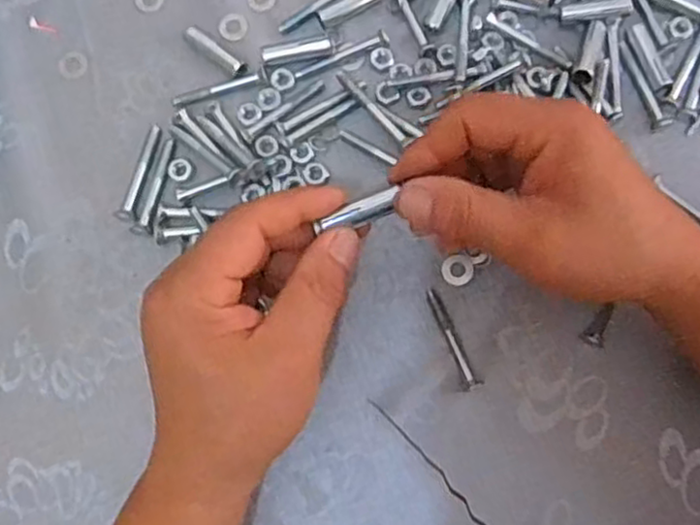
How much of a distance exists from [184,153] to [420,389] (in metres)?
0.18

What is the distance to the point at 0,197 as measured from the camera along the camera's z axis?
39.4 centimetres

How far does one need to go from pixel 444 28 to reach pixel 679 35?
0.440ft

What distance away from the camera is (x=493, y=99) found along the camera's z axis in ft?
0.92

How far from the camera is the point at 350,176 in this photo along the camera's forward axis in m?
0.38

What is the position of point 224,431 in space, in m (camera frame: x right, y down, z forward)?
(-0.049, 0.066, 0.279)

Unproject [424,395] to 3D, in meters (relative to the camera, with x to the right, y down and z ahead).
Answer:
(0.039, 0.069, 0.361)

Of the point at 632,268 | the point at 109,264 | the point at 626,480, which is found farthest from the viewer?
the point at 109,264

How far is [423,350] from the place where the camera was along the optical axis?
36.4 cm

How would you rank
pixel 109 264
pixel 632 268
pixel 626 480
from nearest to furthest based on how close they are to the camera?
pixel 632 268, pixel 626 480, pixel 109 264

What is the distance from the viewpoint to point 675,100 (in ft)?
1.22

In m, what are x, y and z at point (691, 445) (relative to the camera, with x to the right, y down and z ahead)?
(0.174, 0.094, 0.347)

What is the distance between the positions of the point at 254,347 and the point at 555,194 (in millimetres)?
136

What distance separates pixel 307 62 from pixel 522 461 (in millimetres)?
245

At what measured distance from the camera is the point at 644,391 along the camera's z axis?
1.151ft

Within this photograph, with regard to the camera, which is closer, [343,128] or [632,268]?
[632,268]

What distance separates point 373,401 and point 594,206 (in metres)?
0.16

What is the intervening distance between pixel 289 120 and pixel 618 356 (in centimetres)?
21.7

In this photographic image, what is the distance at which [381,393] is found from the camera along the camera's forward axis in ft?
1.19

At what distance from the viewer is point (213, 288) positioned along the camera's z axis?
0.27 metres

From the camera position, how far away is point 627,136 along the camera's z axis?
14.56 inches
